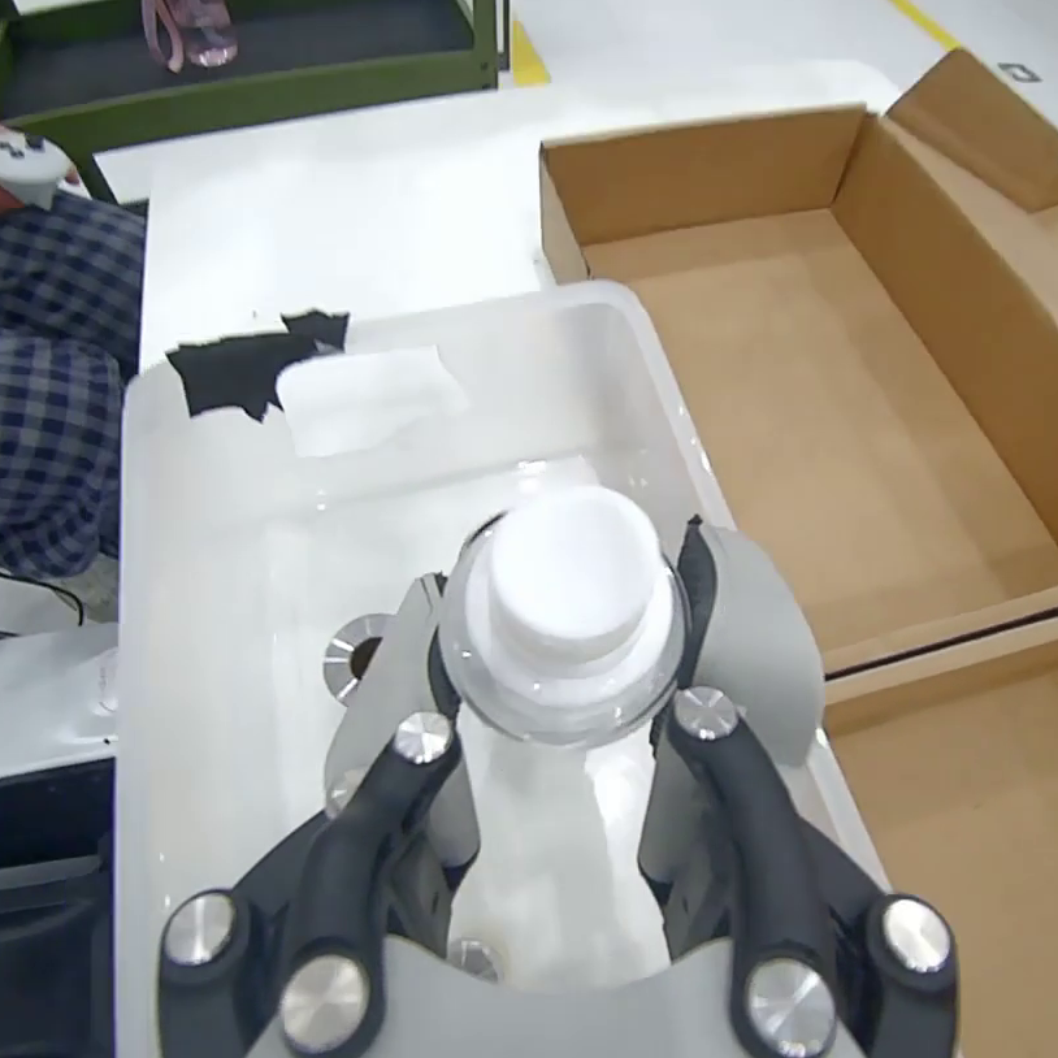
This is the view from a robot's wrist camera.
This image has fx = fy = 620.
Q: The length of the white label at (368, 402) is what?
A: ~7.1 centimeters
